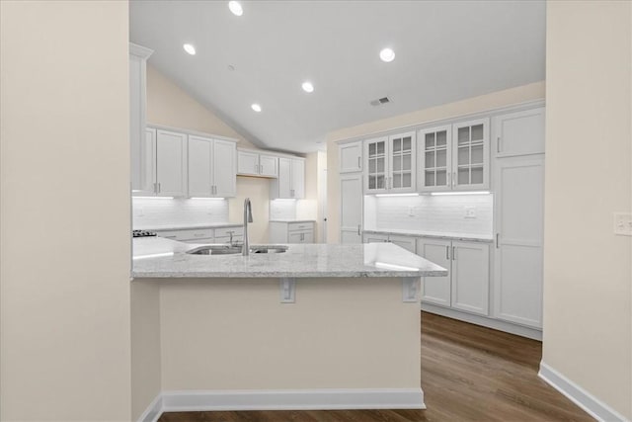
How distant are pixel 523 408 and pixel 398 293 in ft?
3.47

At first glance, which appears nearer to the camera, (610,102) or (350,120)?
(610,102)

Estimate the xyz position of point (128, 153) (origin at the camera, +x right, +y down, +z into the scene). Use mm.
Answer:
(-937, -287, 1660)

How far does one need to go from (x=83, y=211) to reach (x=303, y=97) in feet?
12.7

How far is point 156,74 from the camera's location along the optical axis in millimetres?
5434

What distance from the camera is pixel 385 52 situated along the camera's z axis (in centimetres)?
366

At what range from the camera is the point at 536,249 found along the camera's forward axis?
3135 millimetres

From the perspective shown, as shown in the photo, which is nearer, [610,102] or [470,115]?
[610,102]

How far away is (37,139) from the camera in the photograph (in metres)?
1.45

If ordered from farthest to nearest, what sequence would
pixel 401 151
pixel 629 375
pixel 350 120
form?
pixel 350 120 > pixel 401 151 > pixel 629 375

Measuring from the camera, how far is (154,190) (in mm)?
4910

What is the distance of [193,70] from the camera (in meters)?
5.16

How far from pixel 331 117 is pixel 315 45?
142 cm

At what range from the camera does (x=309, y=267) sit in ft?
6.16

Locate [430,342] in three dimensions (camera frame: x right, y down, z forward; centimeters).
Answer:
(106, 122, 308)

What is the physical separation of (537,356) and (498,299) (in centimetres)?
66

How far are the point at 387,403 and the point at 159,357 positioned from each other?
1433mm

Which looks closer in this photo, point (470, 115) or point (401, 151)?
point (470, 115)

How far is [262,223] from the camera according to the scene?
680cm

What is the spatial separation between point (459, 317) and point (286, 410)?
2474 millimetres

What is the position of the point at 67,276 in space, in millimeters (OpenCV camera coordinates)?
(-1152, 302, 1539)

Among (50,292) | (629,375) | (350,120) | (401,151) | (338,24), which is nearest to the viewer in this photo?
(50,292)

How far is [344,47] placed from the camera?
378 cm
